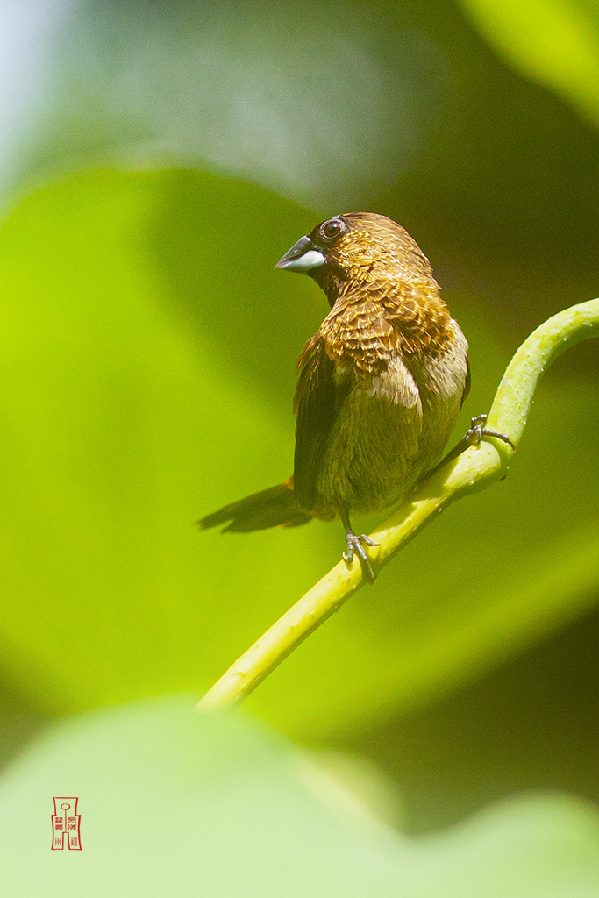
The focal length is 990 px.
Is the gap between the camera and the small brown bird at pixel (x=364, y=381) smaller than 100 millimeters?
no

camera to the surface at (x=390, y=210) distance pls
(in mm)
258

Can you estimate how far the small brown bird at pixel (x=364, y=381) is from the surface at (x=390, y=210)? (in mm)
51

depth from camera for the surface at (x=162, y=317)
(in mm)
267

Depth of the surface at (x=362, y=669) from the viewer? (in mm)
250

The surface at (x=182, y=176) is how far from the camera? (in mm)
264

